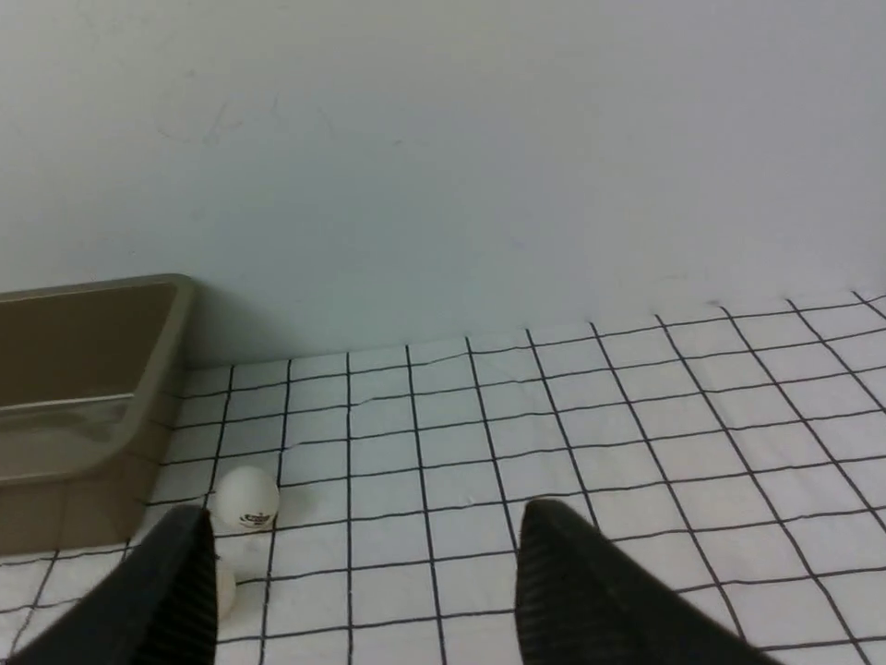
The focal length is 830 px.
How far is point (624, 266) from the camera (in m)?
0.640
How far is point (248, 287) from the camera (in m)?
0.668
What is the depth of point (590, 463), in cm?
53.1
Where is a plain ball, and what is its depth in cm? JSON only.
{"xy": [246, 490], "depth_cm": 51.9}
